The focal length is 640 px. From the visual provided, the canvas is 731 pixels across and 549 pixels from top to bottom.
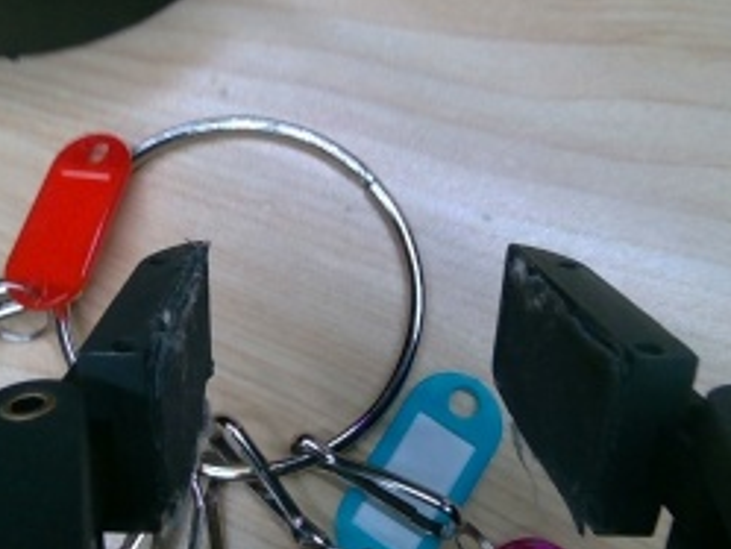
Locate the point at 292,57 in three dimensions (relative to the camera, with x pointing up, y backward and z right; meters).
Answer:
(0.057, -0.166, -0.020)

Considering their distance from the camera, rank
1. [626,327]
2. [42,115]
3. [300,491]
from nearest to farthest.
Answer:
[626,327] → [300,491] → [42,115]

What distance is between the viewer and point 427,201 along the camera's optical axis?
157 millimetres

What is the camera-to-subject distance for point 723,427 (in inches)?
2.73

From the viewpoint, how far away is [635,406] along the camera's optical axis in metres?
0.075

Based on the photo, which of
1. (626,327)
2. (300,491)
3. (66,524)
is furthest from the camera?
(300,491)

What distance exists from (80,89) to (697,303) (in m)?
0.161

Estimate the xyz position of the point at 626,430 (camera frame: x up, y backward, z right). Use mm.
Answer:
(-18, -76, 29)

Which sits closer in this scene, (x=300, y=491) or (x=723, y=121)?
(x=300, y=491)

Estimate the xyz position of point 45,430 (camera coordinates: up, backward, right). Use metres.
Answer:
(-0.016, -0.061, -0.032)

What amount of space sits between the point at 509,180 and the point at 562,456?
0.286 ft

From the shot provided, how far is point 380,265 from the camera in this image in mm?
153

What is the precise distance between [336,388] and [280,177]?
54 mm

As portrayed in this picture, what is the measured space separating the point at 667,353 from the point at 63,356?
0.127 m

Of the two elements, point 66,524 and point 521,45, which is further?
point 521,45

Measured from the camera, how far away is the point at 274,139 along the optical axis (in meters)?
0.160

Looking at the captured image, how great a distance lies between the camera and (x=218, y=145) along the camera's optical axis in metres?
0.159

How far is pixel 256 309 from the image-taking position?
0.149 m

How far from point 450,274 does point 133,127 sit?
3.49 inches

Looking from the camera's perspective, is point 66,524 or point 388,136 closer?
point 66,524

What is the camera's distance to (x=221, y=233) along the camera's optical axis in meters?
0.154

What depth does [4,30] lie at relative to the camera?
153mm

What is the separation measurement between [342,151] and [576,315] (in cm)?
8.8
